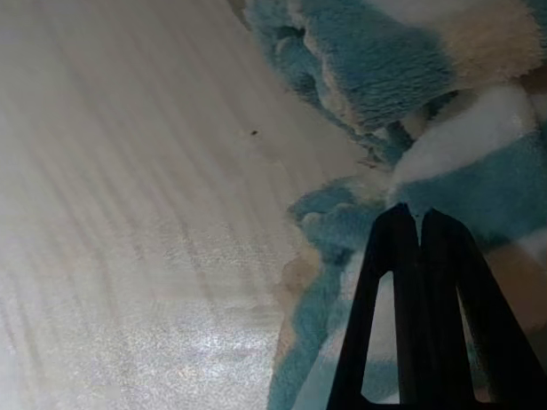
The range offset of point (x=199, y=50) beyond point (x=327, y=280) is 5.3 centimeters.
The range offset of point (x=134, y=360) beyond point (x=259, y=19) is 7.9 centimeters.
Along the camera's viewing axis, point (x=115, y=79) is 30.8 centimeters out.
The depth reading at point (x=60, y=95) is 31.3 centimeters.
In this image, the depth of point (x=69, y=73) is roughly 31.4 centimeters.
